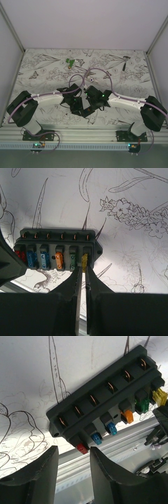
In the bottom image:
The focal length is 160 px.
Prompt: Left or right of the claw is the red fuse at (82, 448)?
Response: right

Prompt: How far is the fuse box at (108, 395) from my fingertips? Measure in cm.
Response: approximately 5.9 centimetres

